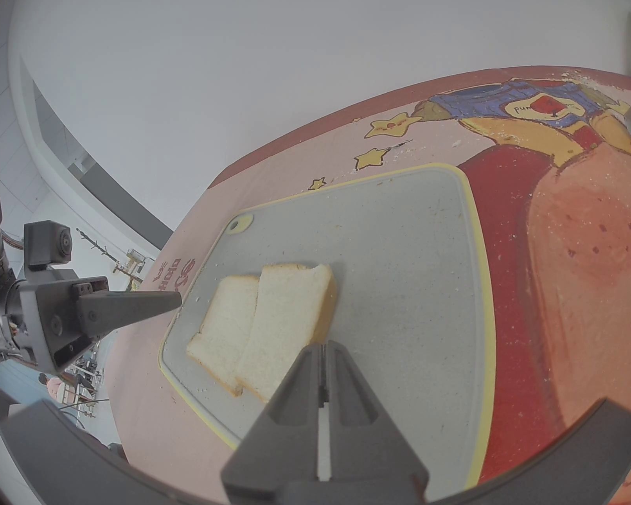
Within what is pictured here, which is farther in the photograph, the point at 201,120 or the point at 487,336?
the point at 201,120

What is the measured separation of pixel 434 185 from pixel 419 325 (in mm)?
91

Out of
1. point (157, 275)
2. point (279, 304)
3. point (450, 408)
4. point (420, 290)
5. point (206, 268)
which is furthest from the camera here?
point (157, 275)

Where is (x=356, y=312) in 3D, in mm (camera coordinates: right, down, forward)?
(20, 30, 98)

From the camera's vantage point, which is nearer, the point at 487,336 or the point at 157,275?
the point at 487,336

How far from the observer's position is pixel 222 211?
31.4 cm

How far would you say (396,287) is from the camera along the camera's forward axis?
0.09 meters

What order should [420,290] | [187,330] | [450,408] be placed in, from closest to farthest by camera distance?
[450,408], [420,290], [187,330]

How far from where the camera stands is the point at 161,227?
197.6cm

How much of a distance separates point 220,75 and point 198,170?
1.119 feet

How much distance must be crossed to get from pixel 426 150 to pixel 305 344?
0.560ft

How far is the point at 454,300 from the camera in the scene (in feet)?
0.25

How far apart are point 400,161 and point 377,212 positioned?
0.06 metres

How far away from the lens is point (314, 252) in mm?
139

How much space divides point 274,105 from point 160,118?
1.316 feet

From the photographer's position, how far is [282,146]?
1.174 feet

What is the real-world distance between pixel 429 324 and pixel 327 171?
178mm

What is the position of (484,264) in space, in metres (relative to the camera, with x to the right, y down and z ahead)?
(0.077, 0.006, 0.075)

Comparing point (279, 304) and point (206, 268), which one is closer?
point (279, 304)

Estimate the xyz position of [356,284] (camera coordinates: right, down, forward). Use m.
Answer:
(0.022, 0.017, 0.108)

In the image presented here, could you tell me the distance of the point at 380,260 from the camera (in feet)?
0.36

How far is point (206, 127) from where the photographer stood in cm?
44.4

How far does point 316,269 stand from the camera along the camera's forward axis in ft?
0.37
